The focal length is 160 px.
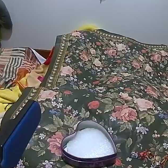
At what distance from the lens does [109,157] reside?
0.26m

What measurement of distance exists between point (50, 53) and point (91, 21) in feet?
2.82

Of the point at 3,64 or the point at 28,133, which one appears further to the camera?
the point at 3,64

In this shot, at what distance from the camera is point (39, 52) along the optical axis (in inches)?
41.47

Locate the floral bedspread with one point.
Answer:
(121,75)

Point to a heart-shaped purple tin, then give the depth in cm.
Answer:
(89, 147), 28.5 cm

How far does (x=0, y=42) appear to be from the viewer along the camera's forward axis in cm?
166.9

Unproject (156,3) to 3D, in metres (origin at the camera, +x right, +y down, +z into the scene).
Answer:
(0.689, -0.764, 1.324)

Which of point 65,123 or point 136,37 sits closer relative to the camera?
point 65,123

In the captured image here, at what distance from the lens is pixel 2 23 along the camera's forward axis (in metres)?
1.47

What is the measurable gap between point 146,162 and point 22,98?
0.34 m

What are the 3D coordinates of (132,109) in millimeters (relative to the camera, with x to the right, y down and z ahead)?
(116, 64, 383)

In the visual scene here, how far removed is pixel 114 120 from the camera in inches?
13.81

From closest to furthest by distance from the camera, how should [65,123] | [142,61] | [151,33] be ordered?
[65,123]
[142,61]
[151,33]

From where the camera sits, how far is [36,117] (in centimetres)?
11.3

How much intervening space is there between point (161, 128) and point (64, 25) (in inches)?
56.27

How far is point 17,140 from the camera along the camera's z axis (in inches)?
3.39

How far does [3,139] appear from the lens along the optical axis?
0.253 ft

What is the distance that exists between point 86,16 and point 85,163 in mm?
1441
